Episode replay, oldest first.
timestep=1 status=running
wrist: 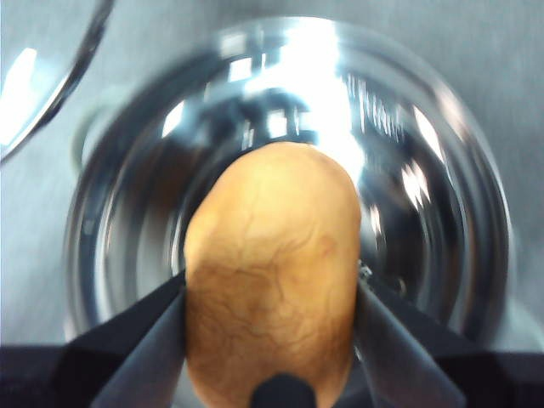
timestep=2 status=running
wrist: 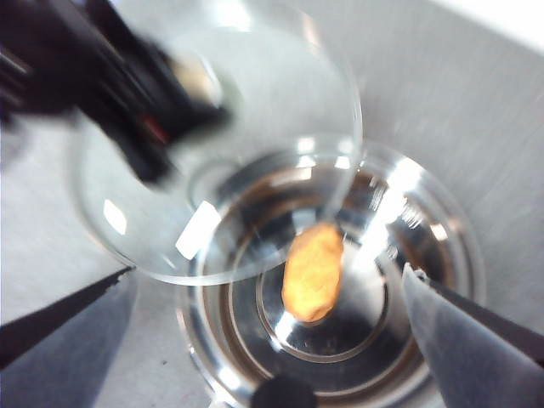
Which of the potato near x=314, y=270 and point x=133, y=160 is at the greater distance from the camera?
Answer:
The potato near x=314, y=270
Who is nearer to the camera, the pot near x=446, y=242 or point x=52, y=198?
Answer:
The pot near x=446, y=242
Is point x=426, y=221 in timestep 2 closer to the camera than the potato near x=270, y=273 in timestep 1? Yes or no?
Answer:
No
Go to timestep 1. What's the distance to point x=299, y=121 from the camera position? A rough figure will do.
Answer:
Approximately 258 millimeters
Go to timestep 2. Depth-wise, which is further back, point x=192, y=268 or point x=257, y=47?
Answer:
Point x=257, y=47
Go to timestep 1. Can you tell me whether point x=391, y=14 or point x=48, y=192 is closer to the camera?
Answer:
Point x=391, y=14
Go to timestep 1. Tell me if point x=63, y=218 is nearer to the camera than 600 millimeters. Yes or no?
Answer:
Yes
